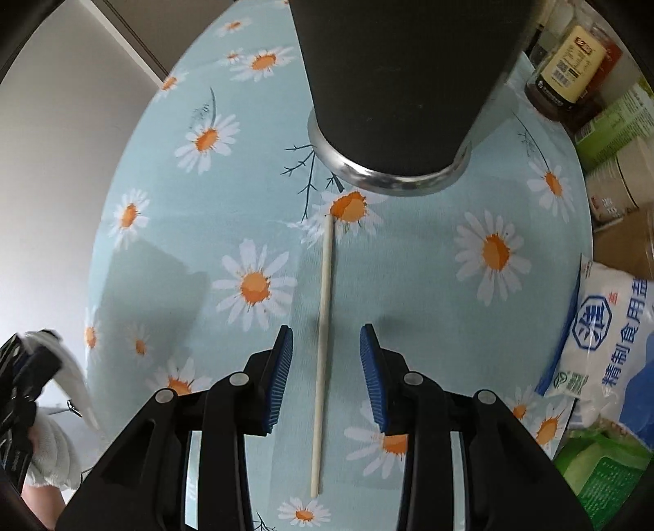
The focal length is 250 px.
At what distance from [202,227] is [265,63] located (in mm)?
178

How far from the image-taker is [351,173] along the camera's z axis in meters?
0.148

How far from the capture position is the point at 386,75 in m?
0.070

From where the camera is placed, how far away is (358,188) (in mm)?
150

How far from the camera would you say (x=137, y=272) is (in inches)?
6.44

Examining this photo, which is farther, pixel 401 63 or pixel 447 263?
pixel 447 263

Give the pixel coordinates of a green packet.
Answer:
(601, 478)

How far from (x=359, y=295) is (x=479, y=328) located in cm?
7.9

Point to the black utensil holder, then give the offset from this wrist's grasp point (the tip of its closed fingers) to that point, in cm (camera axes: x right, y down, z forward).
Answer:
(404, 82), offset (2.9, -10.7, -5.9)

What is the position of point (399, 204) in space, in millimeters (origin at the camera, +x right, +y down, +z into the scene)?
(46, -41, 146)

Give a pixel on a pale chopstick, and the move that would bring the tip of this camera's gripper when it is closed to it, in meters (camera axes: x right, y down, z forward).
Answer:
(323,326), offset (-0.002, -0.004, 0.013)

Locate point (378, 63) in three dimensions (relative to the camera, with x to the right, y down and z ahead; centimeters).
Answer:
(1.9, -7.4, 6.5)

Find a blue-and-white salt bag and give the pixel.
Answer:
(609, 339)

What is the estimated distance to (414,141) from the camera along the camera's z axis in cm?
10.6

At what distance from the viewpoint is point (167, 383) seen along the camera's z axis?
0.149 meters

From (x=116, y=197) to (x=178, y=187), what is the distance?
93mm

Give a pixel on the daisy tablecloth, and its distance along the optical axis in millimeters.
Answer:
(163, 253), 162 millimeters

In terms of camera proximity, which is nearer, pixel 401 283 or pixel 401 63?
pixel 401 63

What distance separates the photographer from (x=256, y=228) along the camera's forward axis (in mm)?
155

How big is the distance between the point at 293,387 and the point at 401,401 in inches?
3.34

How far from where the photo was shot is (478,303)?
0.132m

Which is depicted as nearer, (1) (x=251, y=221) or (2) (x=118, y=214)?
(1) (x=251, y=221)
